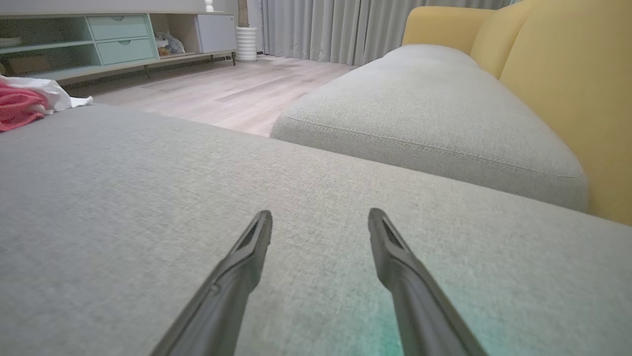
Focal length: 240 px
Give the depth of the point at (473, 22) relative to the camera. 1.938 metres
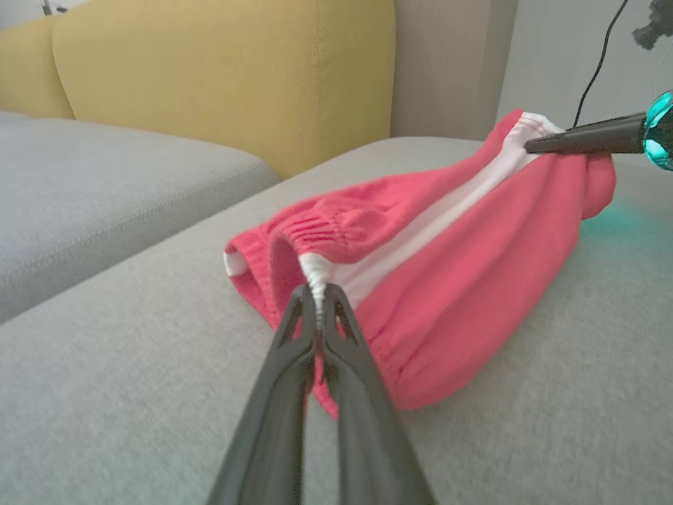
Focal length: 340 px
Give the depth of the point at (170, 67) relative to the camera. 0.778 metres
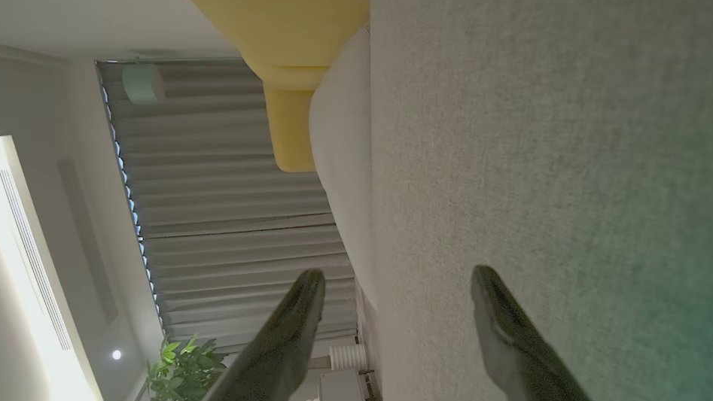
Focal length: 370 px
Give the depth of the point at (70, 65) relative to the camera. 3.381 metres
